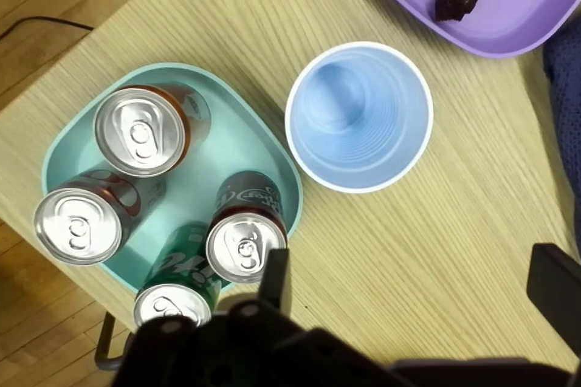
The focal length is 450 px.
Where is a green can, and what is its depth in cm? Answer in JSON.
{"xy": [183, 284], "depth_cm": 31.4}
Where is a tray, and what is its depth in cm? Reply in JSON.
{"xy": [240, 147], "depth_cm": 38.8}
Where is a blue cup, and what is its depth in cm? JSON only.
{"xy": [359, 111], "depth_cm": 37.3}
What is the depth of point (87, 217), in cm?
28.7
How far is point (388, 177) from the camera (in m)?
0.292
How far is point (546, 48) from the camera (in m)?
0.374
